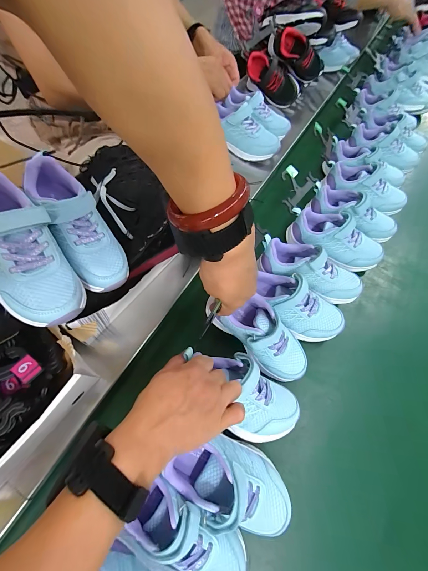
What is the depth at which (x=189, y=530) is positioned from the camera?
0.249 meters

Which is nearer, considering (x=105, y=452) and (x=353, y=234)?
(x=105, y=452)

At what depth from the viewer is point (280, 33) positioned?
0.599 m

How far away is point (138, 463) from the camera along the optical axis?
0.678ft

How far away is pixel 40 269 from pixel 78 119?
1.778ft

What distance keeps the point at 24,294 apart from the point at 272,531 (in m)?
0.371

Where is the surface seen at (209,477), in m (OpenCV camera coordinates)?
(-0.005, 0.213, 0.288)

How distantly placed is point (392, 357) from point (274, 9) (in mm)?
805

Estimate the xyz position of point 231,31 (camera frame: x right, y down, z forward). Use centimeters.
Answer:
(6.5, -92.7, 94.5)

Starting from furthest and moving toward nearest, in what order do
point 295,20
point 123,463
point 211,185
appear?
point 295,20 → point 123,463 → point 211,185

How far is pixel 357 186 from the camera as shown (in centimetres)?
53.5

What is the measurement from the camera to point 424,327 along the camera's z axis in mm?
471

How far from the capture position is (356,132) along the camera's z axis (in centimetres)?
61.1

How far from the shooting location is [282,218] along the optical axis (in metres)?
0.532

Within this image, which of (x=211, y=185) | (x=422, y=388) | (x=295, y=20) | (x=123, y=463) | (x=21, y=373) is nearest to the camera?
(x=211, y=185)

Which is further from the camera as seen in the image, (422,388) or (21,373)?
(422,388)

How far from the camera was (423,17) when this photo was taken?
950mm

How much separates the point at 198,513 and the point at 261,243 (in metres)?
0.363

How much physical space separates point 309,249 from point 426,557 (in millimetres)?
424

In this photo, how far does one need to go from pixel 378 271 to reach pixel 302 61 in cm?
54.7

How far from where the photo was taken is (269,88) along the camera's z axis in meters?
0.627

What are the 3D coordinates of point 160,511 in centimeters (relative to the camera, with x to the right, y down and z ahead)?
(-5.6, 23.9, 27.3)
